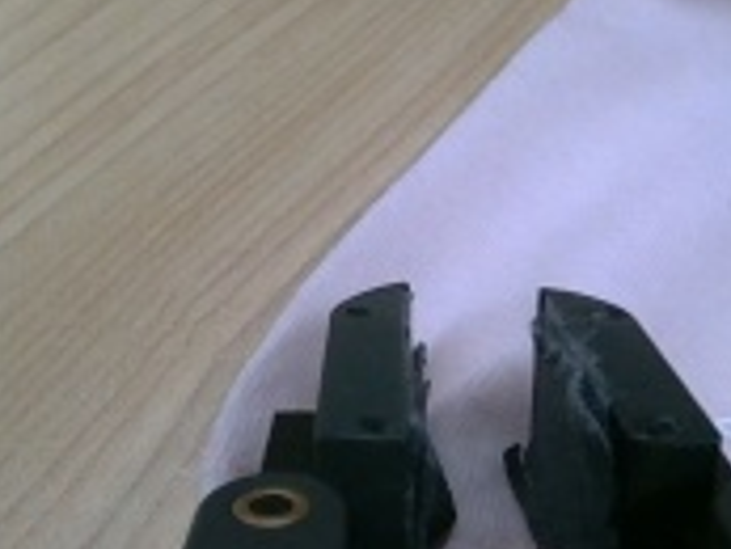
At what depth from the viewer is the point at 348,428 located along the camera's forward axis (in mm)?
77

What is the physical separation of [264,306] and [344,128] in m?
0.033

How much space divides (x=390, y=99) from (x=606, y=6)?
4.2 cm

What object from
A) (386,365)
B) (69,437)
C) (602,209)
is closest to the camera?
(386,365)

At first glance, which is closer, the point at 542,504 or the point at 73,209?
the point at 542,504

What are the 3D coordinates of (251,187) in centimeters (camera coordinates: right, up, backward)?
(-1.6, 1.2, -13.2)

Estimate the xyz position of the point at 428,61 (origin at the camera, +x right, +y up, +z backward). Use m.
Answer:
(0.010, 0.033, -0.147)

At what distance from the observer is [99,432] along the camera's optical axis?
0.111 meters

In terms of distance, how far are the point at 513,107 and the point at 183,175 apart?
0.165ft

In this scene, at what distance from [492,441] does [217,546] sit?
3.9cm

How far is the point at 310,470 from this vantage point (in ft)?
0.271

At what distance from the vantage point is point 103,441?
0.361ft

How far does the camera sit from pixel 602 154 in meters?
0.137

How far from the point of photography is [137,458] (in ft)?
0.358

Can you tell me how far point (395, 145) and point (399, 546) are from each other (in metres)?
0.074

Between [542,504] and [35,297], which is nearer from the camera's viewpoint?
[542,504]

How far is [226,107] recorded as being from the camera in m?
0.140

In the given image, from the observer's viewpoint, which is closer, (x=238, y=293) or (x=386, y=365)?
(x=386, y=365)

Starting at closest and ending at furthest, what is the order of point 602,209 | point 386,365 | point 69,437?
point 386,365, point 69,437, point 602,209

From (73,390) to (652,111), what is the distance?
0.307 feet

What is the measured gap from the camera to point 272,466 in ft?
0.275

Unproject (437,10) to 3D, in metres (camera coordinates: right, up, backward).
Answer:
(0.012, 0.043, -0.154)

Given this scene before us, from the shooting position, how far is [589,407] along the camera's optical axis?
8.1 cm
